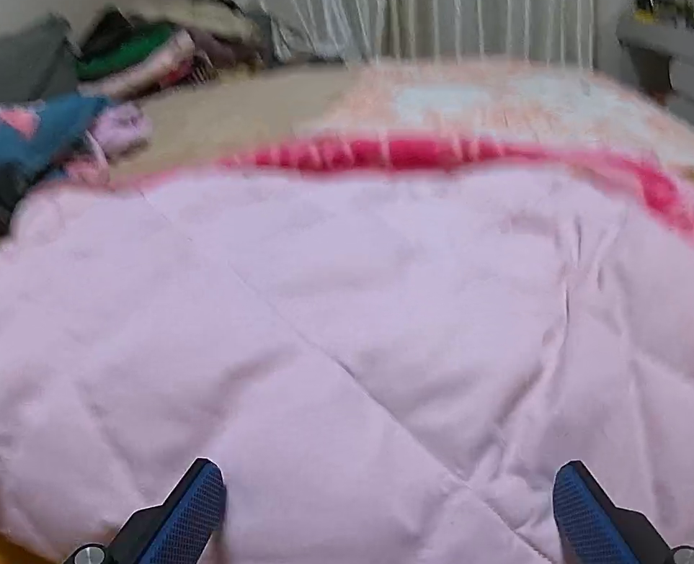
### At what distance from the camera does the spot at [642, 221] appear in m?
0.181 meters

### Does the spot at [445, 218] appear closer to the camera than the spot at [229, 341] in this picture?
no

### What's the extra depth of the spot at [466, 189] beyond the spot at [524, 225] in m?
0.046 meters

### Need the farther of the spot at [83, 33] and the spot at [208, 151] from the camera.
the spot at [83, 33]

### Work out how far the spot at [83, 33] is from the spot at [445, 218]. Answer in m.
2.392 meters

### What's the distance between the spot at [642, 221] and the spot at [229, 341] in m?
0.195 meters

